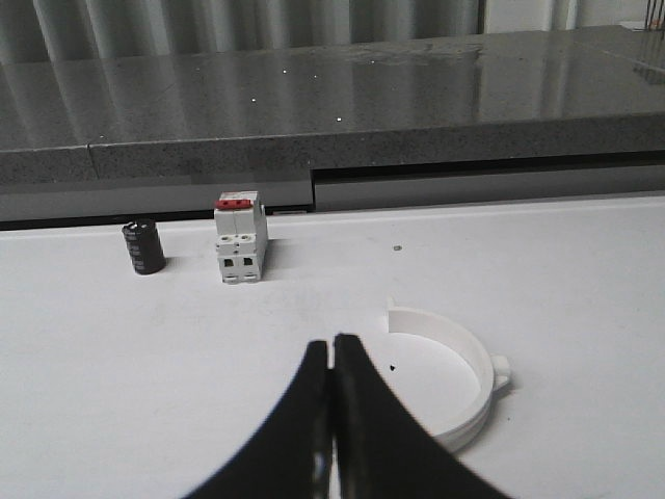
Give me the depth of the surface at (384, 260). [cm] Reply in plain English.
From where the picture was taken, the surface at (384, 260) is about 48.8cm away.
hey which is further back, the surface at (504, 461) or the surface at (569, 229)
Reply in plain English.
Between the surface at (504, 461) and the surface at (569, 229), the more distant from the lens is the surface at (569, 229).
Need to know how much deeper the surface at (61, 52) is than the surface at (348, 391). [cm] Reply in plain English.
The depth of the surface at (61, 52) exceeds that of the surface at (348, 391) by 97.8cm.
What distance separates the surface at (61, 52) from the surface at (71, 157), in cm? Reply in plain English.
The distance from the surface at (61, 52) to the surface at (71, 157) is 66.7cm.
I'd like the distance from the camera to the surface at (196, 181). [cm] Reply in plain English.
The depth at the surface at (196, 181) is 56.8cm.
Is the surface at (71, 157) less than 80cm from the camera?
Yes
